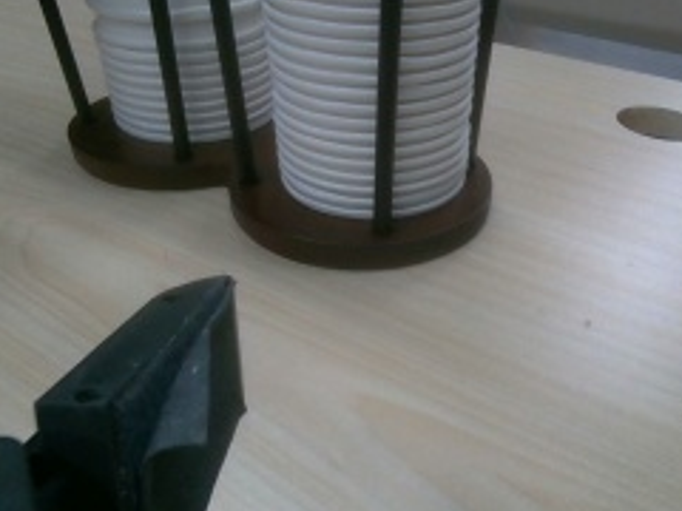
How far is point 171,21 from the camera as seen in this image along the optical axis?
0.831 feet

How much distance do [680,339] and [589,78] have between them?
0.825 feet

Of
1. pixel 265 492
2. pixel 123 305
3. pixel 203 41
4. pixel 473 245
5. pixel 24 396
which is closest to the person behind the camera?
pixel 265 492

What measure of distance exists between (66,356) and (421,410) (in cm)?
10.6

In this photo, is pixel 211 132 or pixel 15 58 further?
pixel 15 58

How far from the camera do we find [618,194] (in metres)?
0.26

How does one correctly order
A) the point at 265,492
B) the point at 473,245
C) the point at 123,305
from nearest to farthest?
the point at 265,492 < the point at 123,305 < the point at 473,245

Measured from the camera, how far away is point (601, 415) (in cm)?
16.4

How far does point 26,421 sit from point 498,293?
0.14m

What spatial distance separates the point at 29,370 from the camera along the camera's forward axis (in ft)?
0.62

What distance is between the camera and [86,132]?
0.29m

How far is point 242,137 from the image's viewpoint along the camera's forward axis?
24.1 cm

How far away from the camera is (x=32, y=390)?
0.18 m

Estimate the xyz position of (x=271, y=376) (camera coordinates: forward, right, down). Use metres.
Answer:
(0.183, -0.019, 0.035)

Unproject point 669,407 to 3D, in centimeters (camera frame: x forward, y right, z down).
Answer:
(16.5, 9.4, 4.4)

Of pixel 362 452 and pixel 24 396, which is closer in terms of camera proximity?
pixel 362 452

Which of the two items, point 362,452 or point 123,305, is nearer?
point 362,452

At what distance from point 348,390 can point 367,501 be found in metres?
0.04

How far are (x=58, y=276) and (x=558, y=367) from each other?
0.560 ft

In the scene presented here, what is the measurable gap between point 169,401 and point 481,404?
0.12 m

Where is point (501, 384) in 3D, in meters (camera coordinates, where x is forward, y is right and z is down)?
(0.176, 0.047, 0.038)

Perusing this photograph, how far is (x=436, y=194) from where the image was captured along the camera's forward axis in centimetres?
22.9

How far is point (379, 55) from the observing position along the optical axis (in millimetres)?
185
